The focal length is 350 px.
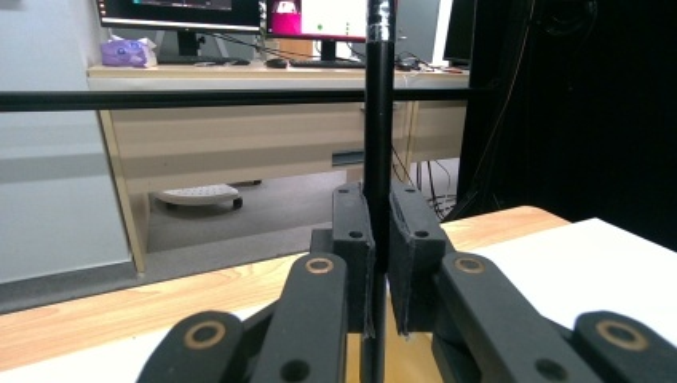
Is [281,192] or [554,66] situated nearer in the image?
[554,66]

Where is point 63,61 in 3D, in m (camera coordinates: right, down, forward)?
(-0.788, -0.371, 0.980)

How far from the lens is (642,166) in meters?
1.02

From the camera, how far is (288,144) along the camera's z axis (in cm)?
140.2

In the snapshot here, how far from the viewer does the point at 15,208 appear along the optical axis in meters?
1.07

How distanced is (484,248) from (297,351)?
41.8 centimetres

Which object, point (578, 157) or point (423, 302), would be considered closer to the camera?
point (423, 302)

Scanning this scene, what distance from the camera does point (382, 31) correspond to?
0.298ft

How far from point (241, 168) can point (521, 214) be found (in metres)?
1.07

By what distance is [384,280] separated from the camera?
0.10m

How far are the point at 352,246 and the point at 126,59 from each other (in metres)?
1.31

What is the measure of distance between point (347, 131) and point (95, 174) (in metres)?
0.93

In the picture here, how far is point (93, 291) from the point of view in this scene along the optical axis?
1.21 meters

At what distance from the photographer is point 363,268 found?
7.8 centimetres

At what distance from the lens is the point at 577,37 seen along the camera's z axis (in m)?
1.19

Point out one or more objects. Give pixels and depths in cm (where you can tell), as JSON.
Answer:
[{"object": "monitors", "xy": [241, 11]}, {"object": "black pen", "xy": [379, 112], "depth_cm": 9.4}, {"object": "purple packet", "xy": [125, 53], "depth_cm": 110.0}]

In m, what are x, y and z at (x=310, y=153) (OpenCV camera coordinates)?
(-0.121, -0.159, 1.464)

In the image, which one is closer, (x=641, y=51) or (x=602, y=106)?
(x=641, y=51)
